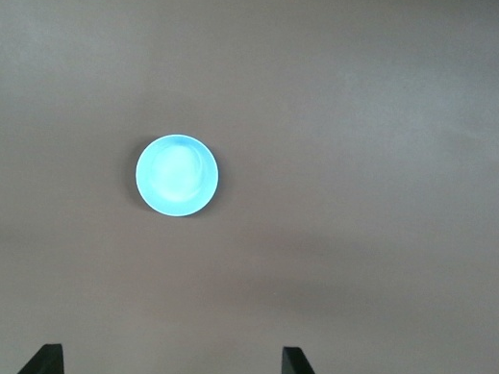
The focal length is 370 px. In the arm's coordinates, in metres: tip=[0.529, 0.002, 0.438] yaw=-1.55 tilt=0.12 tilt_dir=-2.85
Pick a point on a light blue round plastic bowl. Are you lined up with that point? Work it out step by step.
Light blue round plastic bowl: pixel (177, 175)
Where the gripper would land: (182, 194)
Gap right in the picture ≈ -0.007 m
Gap up in the picture ≈ 0.031 m
Picture right, in the arm's axes = (cos(yaw), sin(yaw)) = (cos(-1.55), sin(-1.55)) = (0.021, -1.000)
Picture up, in the arm's axes = (-sin(yaw), cos(yaw)) = (1.000, 0.021)
Move = gap right × picture right + gap up × picture up = -0.007 × (0.021, -1.000) + 0.031 × (1.000, 0.021) = (0.031, 0.008) m
New position = tip + move = (0.529, 0.002) + (0.031, 0.008) = (0.560, 0.010) m
Distance to move = √(0.031² + 0.008²) = 0.032 m
Lined up (within 0.02 m)? 0.032 ≥ 0.02, so no
